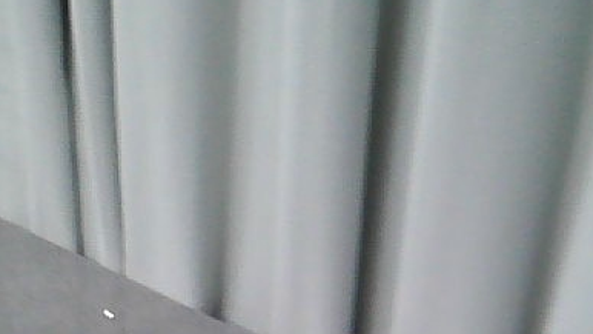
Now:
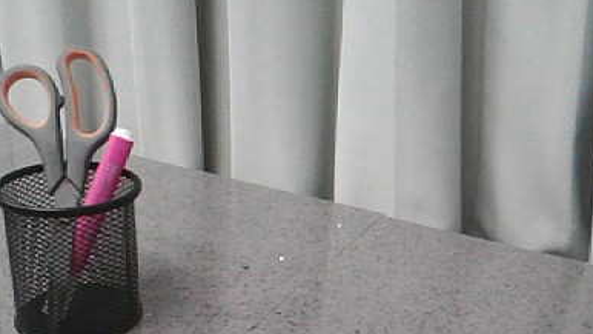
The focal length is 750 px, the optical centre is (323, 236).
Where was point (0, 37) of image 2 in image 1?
[122, 178]
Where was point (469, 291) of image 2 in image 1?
out of view
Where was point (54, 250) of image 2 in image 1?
out of view
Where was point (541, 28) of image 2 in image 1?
out of view
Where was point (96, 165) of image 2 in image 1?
out of view
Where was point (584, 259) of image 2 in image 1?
out of view
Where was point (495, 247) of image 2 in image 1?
out of view
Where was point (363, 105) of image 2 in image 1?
out of view
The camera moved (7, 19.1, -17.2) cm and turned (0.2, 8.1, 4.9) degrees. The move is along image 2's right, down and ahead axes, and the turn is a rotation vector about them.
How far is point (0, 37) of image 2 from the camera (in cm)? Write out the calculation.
Same point in image 1: (122, 178)
Lens distortion: small
Without the rotation = (122, 178) rotated by (-0.2, -8.1, -4.9) degrees = (-1, 201)
Shift in y = 201 − 37 = 164 px
Pixels from centre = 201 − 236 = -35 px
Depth = (focal length × move down − pixels from centre × move ahead) / shift = (750 × 19.1 − (-35) × (-17.2)) / 164 = (14325 − 602) / 164 = 13723 / 164 = 83.7 cm
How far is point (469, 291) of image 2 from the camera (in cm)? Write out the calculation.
Same point in image 1: out of view, so can't triangulate
Depth ≈ 58.7 cm
